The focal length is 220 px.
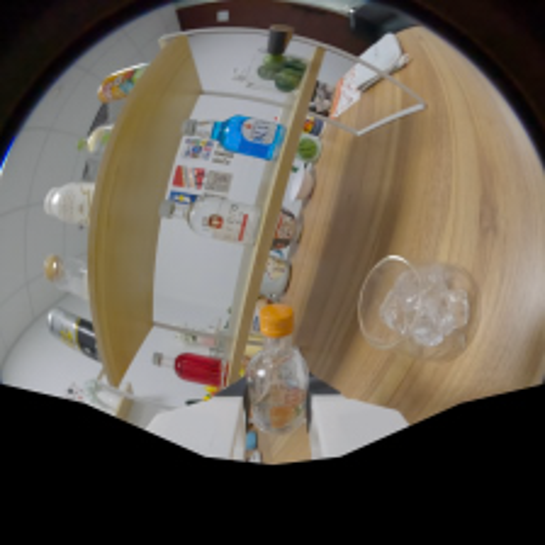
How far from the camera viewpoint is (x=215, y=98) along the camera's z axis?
4.979ft

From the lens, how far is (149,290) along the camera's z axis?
1.128ft

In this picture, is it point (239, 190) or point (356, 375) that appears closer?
point (356, 375)

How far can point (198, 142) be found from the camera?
165.5 centimetres

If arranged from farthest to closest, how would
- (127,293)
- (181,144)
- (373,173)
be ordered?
1. (181,144)
2. (373,173)
3. (127,293)

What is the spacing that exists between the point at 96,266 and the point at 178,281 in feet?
6.661

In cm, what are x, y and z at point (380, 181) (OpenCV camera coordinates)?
(15.9, -13.7, 26.2)

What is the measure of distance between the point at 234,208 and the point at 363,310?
0.138 m

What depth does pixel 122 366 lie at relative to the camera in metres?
0.236

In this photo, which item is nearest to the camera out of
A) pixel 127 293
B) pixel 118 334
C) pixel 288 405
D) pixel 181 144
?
pixel 288 405

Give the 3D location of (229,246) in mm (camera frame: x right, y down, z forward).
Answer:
(-410, -260, 2005)

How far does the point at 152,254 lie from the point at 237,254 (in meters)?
1.721

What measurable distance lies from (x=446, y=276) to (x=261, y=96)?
7.672ft

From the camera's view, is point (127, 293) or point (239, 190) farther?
point (239, 190)

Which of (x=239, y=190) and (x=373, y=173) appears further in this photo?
(x=239, y=190)

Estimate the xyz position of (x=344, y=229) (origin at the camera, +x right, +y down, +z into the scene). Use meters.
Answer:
(0.127, -0.078, 0.357)

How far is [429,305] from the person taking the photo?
9.9 centimetres

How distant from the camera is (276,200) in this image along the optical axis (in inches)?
6.45

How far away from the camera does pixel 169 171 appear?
0.299 m

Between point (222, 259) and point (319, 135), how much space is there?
163.3 centimetres

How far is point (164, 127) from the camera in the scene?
8.32 inches

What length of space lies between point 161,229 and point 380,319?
2.128 meters

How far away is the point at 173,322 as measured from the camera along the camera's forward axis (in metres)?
1.690
